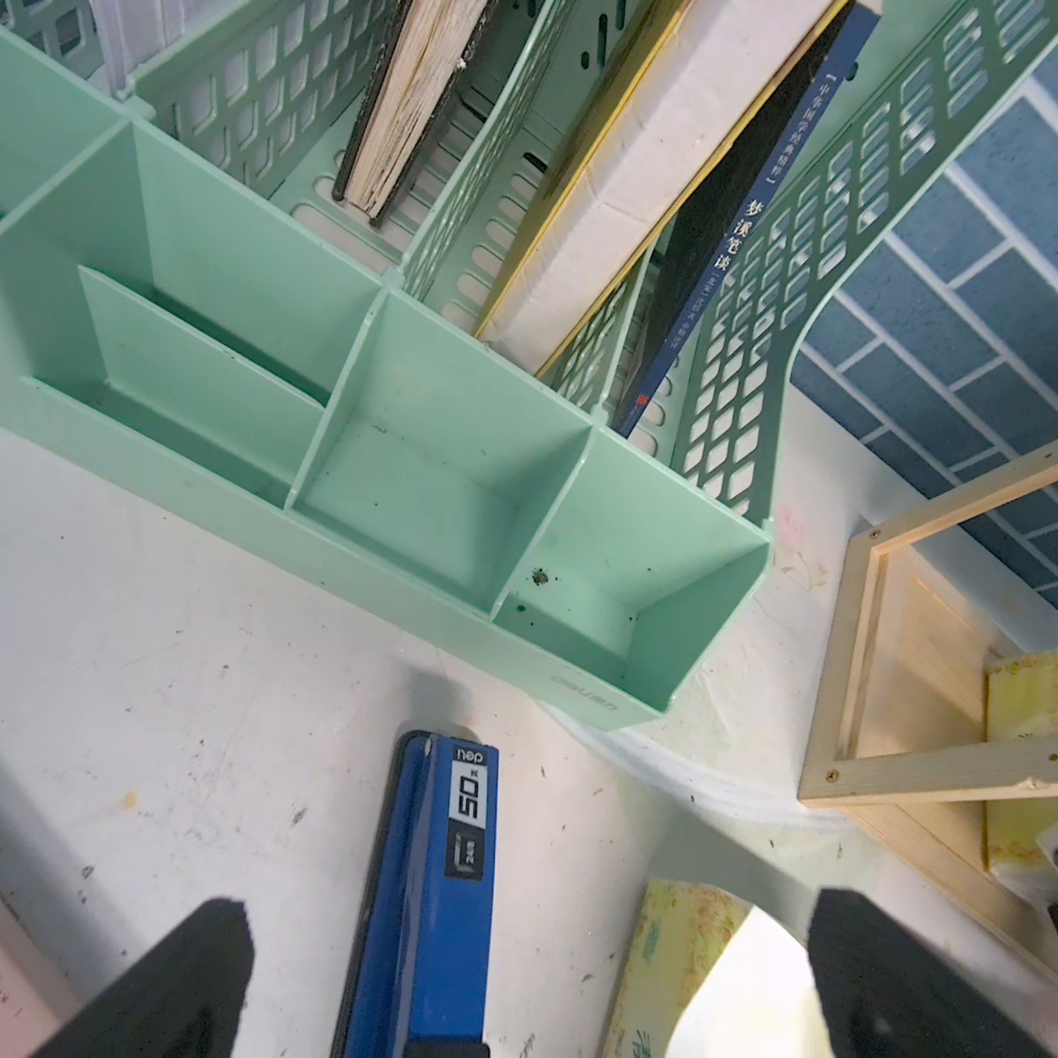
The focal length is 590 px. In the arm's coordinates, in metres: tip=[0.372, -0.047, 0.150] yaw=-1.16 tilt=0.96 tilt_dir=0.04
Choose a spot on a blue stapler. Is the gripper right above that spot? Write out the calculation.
Blue stapler: pixel (435, 897)
Going straight down, the gripper lands at: (350, 867)
Error right in the picture ~ 0.017 m
Error up in the picture ~ -0.007 m
Picture right, in the arm's axes = (cos(yaw), sin(yaw)) = (cos(-1.16), sin(-1.16)) = (0.399, -0.917)
Picture up, in the arm's axes = (-sin(yaw), cos(yaw)) = (0.917, 0.399)
Move = error right * picture right + error up * picture up = 0.017 * (0.399, -0.917) + (-0.007) * (0.917, 0.399) = (0.000, -0.018) m
Target = tip + move = (0.372, -0.047) + (0.000, -0.018) = (0.372, -0.065) m
Distance to move = sqrt(0.000**2 + (-0.018)**2) = 0.018 m
Lined up (within 0.02 m)? 0.018 < 0.02, so yes
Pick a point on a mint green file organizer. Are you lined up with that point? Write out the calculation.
Mint green file organizer: pixel (435, 513)
Going straight down, the gripper lands at: (350, 867)
Error right in the picture ~ 0.014 m
Error up in the picture ~ 0.120 m
Picture right, in the arm's axes = (cos(yaw), sin(yaw)) = (cos(-1.16), sin(-1.16)) = (0.399, -0.917)
Picture up, in the arm's axes = (-sin(yaw), cos(yaw)) = (0.917, 0.399)
Move = error right * picture right + error up * picture up = 0.014 * (0.399, -0.917) + 0.120 * (0.917, 0.399) = (0.116, 0.035) m
Target = tip + move = (0.372, -0.047) + (0.116, 0.035) = (0.488, -0.012) m
Distance to move = sqrt(0.116**2 + 0.035**2) = 0.121 m
Lined up (within 0.02 m)? 0.121 >= 0.02, so no
